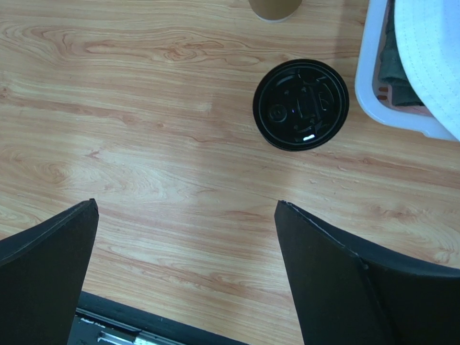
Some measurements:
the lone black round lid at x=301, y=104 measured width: 9.0 cm.
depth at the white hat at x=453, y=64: 24.9 cm.
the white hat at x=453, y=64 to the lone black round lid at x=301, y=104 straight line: 12.3 cm.
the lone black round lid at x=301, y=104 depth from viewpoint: 32.2 cm.
